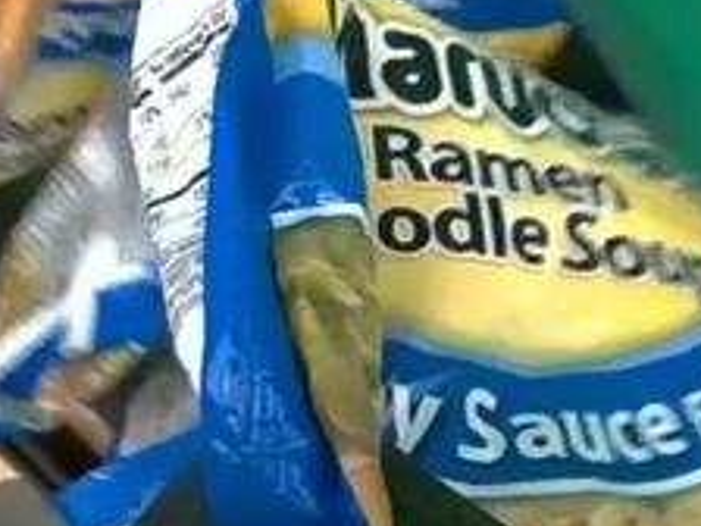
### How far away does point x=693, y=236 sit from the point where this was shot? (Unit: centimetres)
Close to 15 centimetres.

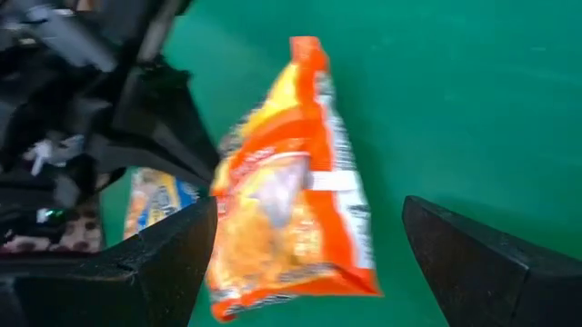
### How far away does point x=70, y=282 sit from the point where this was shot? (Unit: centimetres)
Close to 4 centimetres.

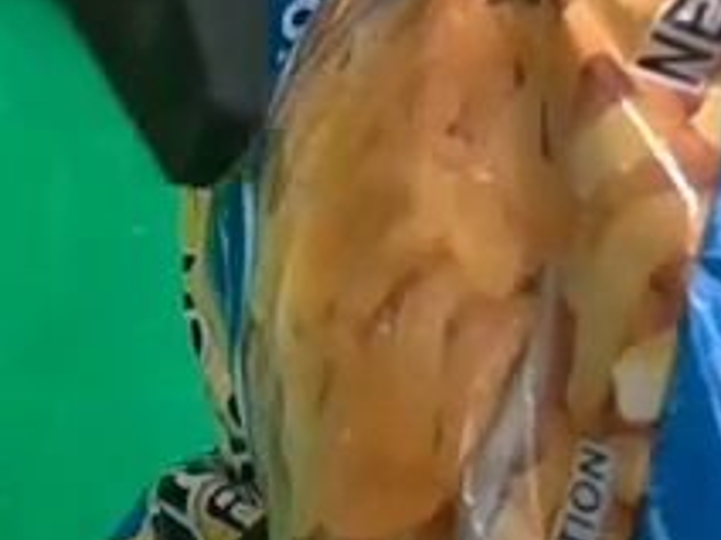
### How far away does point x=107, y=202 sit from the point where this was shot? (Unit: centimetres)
Close to 33 centimetres.

